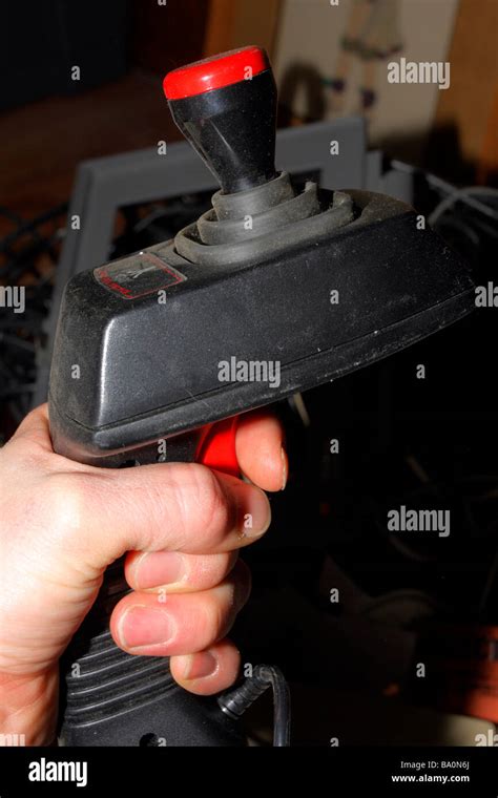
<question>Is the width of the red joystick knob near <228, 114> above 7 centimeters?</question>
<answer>Nope</answer>
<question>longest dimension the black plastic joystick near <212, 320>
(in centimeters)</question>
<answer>Somewhere around 20.2 centimeters.</answer>
